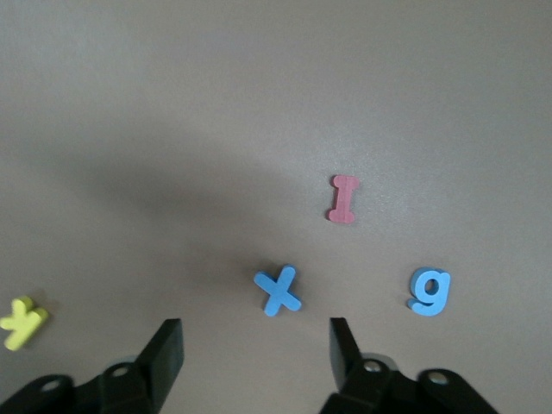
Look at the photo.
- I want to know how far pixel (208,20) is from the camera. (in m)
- Approximately 0.220m
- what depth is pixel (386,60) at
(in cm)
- Approximately 22.2cm
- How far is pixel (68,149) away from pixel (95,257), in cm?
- Approximately 7.7cm
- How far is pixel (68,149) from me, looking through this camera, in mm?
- Approximately 227mm
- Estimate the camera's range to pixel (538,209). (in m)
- Approximately 0.231m
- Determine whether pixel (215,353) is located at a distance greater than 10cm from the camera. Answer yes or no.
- Yes
